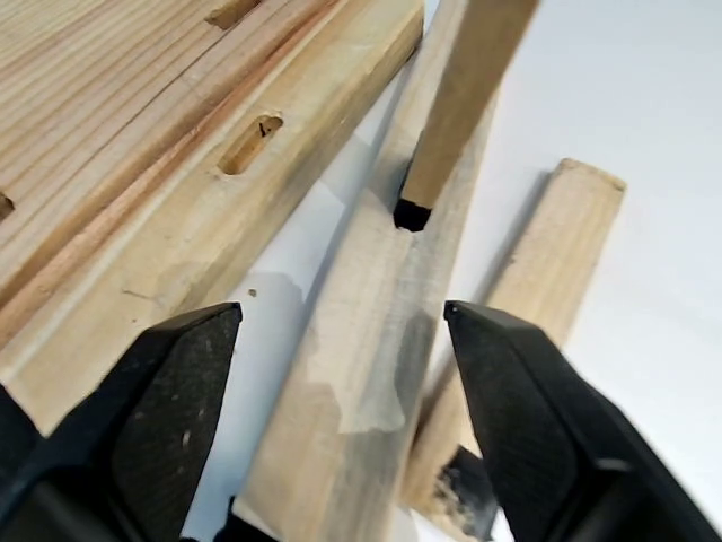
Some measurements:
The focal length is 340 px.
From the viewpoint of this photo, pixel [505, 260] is 135 millimetres away.
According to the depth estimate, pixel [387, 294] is 114 millimetres from the camera.
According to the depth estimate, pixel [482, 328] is 80 millimetres from the camera.
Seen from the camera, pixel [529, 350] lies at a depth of 67 millimetres.
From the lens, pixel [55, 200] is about 124 millimetres away.
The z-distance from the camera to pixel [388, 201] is 130 millimetres.
